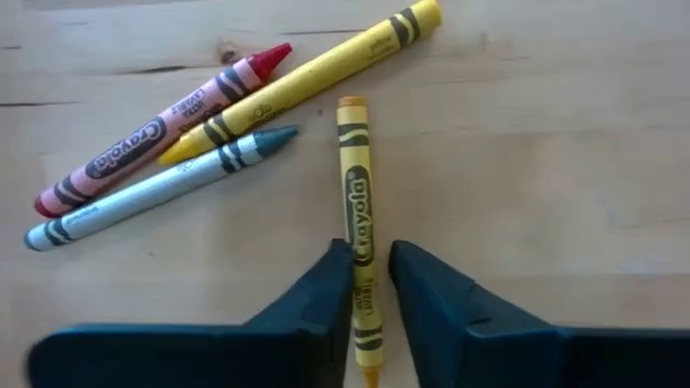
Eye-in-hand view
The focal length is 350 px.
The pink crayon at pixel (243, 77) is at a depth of 9.7 centimetres.
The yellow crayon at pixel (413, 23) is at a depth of 9.4 centimetres.
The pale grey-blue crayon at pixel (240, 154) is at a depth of 9.9 centimetres.
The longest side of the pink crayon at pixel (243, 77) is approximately 9.2 centimetres.
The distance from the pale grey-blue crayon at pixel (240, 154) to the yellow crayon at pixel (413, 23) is 6.0 centimetres.
